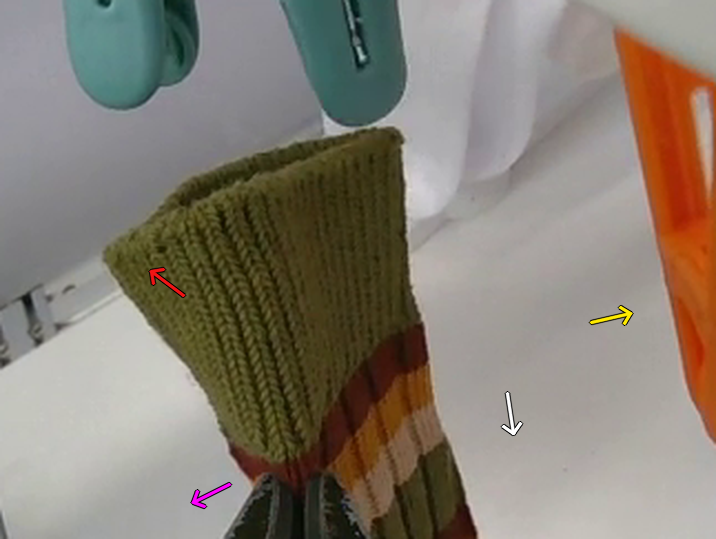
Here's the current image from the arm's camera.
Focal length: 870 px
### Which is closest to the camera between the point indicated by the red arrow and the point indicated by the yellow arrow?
The point indicated by the red arrow.

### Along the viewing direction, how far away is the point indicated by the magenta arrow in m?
0.486 m.

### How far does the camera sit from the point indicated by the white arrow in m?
0.458 m.

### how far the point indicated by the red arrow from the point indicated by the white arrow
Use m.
0.354 m.

